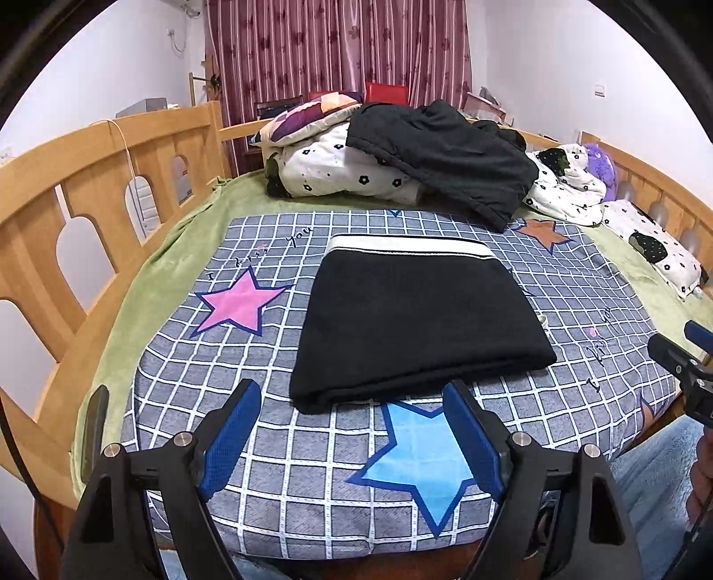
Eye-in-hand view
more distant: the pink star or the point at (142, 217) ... The point at (142, 217)
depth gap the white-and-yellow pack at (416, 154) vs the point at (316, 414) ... No white-and-yellow pack visible
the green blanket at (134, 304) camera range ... 0.419 meters
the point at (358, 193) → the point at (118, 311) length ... 0.676 meters
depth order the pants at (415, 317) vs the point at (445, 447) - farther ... The pants at (415, 317)
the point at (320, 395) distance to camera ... 0.272 meters
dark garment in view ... Yes
